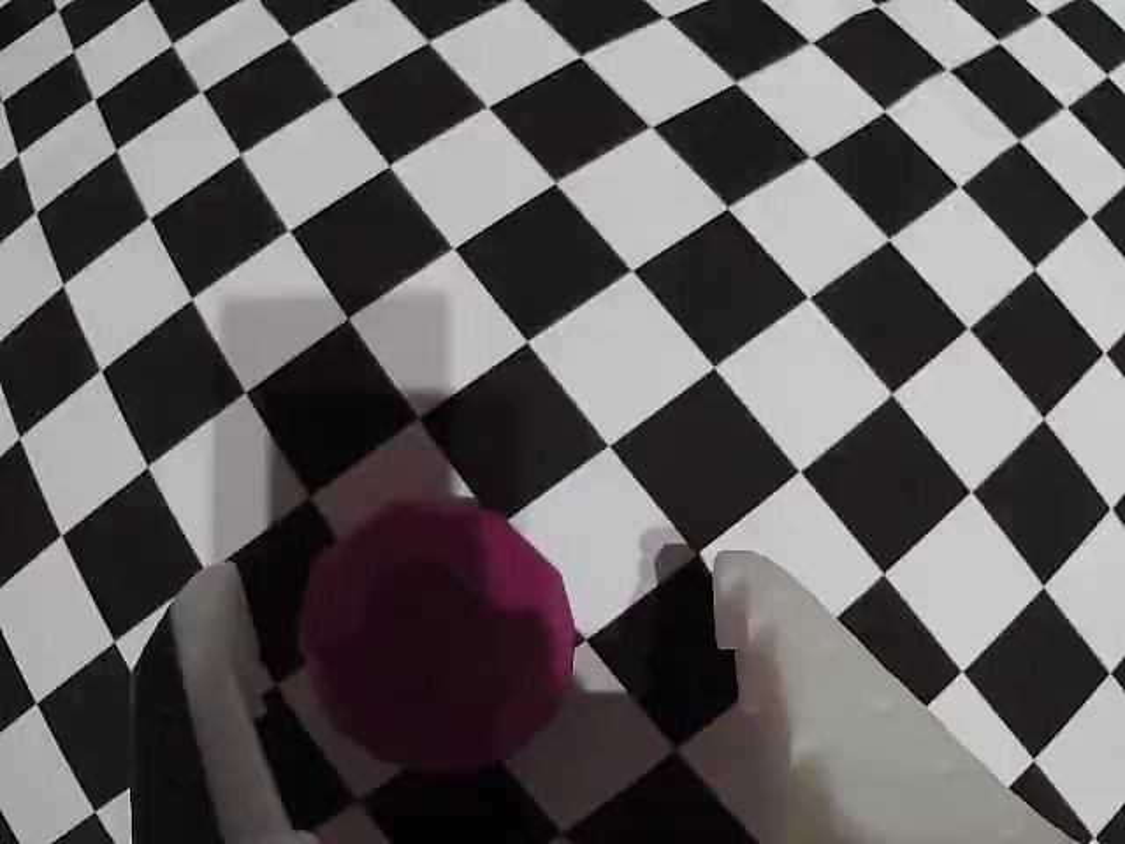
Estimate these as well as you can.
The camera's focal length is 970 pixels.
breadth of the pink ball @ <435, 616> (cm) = 3
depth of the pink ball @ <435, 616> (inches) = 4
